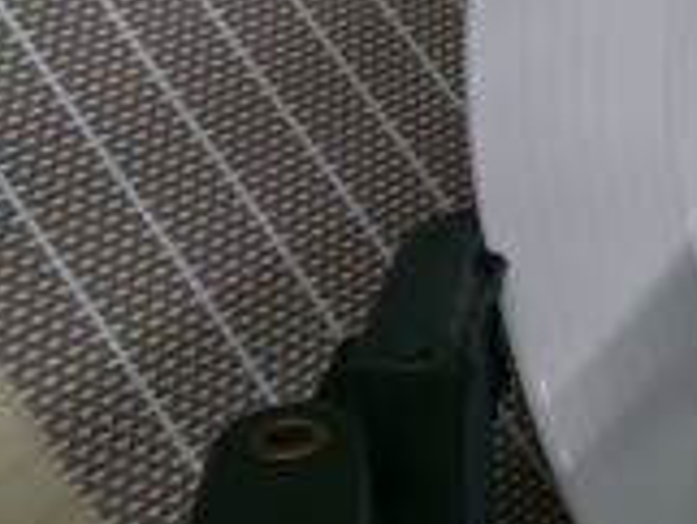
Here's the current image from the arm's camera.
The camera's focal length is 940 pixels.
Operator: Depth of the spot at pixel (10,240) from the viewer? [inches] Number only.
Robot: 5.4
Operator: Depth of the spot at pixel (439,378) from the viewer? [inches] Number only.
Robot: 2.9
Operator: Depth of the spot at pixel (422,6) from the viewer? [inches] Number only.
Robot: 6.4
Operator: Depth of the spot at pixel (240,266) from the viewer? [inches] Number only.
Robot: 5.5
